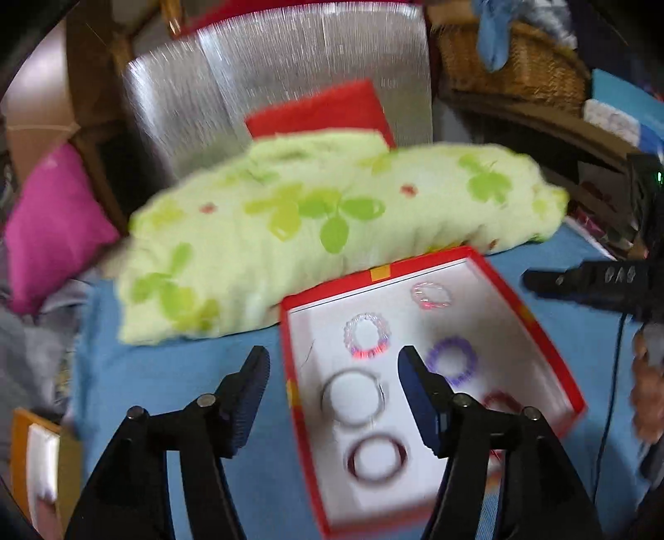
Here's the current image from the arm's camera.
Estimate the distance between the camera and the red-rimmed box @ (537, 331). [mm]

Around 208 mm.

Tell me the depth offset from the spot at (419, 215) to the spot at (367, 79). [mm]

The spot at (367, 79) sits 352 mm further back.

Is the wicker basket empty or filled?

The wicker basket is filled, with fabric showing over its top.

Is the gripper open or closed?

The gripper is open.

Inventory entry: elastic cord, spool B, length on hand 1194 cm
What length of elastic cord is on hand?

The length of elastic cord on hand is 1194 cm.

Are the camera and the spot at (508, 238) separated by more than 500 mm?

No.

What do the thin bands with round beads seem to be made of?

They seem to be made of small plastic or glass beads.

